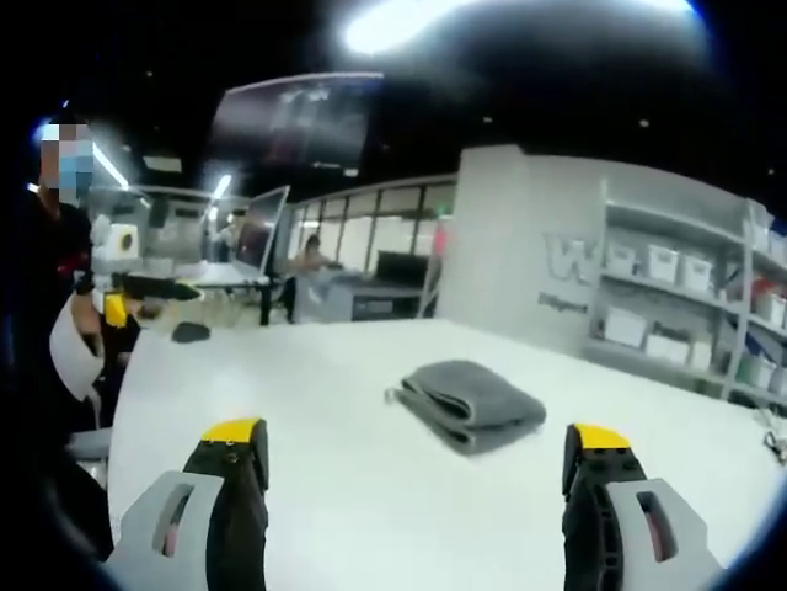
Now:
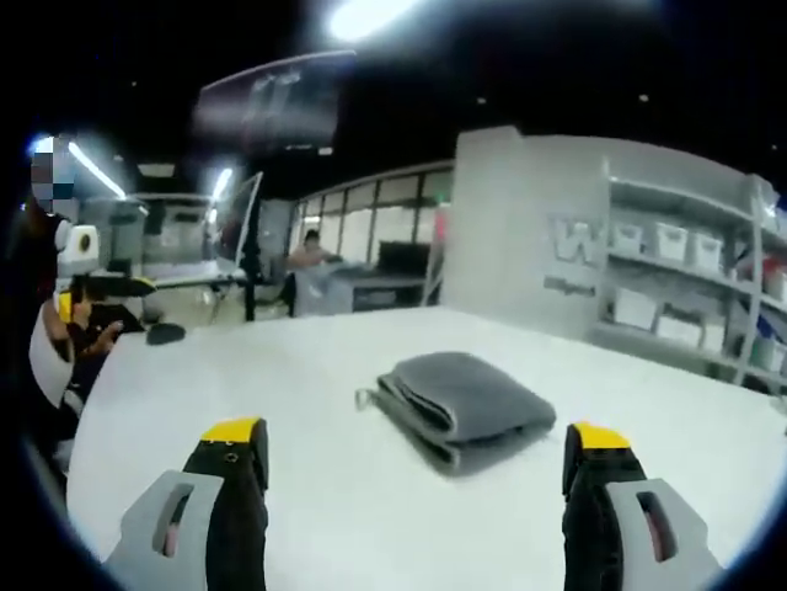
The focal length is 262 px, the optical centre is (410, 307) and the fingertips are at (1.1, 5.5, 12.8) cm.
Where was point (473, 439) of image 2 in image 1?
[485, 425]
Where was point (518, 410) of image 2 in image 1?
[515, 406]
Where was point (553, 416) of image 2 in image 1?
[544, 412]
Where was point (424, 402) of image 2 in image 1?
[445, 397]
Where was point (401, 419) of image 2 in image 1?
[424, 412]
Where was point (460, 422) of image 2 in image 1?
[476, 411]
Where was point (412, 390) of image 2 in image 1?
[433, 389]
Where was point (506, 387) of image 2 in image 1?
[506, 389]
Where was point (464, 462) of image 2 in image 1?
[478, 442]
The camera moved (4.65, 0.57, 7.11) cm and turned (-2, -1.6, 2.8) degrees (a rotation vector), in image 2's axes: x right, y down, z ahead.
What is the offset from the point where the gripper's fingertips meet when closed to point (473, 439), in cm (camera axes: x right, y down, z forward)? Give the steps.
Same point in image 1: (485, 425)
Lens distortion: large, but it mostly cancels out here
Corrected for the turn = (485, 425) rotated by (2, 1.6, -2.8) degrees = (497, 411)
Shift in y = 411 - 439 = -28 px
Pixels from centre = 411 - 307 = 104 px
Depth = (focal length * move down - pixels from centre * move ahead) / shift = (262 * 0.57 - 104 * 7.11) / (-28) = (149.34 - 739.44) / (-28) = -590.1 / (-28) = 21.1 cm
Right of the camera ≈ 5.7 cm
Down from the camera ≈ 12.0 cm
From the fingertips = (right, down, depth) - fingertips = (5.7, 12.0, 21.1) - (1.1, 5.5, 12.8) = (4.6, 6.5, 8.3) cm
Between the fingers? no
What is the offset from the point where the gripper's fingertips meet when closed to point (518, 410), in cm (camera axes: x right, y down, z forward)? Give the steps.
Same point in image 1: (515, 406)
Lens distortion: too large to triangulate
Depth by eye ≈ 24.5 cm
Right of the camera ≈ 11.4 cm
Down from the camera ≈ 11.0 cm
From the fingertips = (right, down, depth) - fingertips = (11.4, 11.0, 24.5) - (1.1, 5.5, 12.8) = (10.3, 5.5, 11.7) cm
Between the fingers? no
